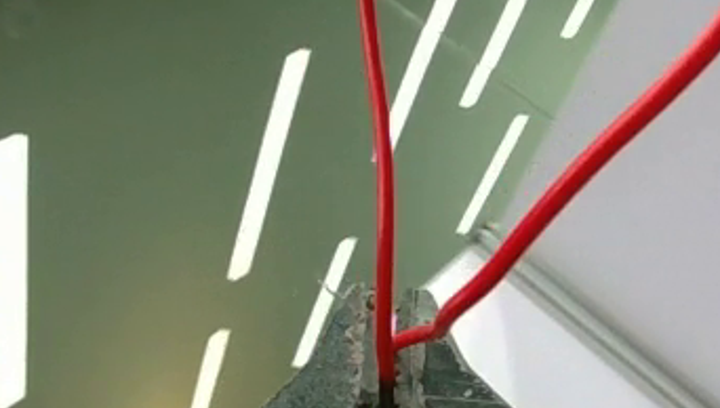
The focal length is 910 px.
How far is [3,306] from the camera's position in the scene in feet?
3.507

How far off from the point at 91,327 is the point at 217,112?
44.8 cm

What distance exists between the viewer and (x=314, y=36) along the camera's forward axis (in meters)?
1.625

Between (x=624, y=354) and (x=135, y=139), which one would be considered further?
(x=135, y=139)

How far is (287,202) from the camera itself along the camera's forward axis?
1.321 m

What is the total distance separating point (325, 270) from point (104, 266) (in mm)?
291

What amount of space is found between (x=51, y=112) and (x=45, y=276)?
11.77 inches

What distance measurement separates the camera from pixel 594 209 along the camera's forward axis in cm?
102.7

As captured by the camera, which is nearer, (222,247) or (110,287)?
(110,287)

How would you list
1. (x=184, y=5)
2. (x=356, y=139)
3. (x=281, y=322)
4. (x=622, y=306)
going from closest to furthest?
(x=622, y=306) → (x=281, y=322) → (x=356, y=139) → (x=184, y=5)

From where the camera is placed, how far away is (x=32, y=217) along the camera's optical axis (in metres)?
1.173

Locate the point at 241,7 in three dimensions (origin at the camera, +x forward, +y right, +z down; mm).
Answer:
(1618, -210, -349)

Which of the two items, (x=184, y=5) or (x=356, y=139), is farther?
(x=184, y=5)

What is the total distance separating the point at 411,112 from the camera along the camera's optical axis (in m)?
1.558

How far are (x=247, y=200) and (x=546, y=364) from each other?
492 mm

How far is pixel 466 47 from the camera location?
174.9 centimetres

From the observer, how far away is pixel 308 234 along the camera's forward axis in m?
1.291

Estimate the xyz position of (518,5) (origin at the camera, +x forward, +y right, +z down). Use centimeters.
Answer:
(192.4, 33.9, -42.4)

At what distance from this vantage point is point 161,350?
108.7 cm

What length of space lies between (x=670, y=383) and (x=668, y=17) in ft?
1.431

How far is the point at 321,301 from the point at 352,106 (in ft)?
1.415

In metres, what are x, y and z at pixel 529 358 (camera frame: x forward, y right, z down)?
(1.050, 0.197, 0.179)

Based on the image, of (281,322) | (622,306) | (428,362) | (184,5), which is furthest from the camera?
(184,5)
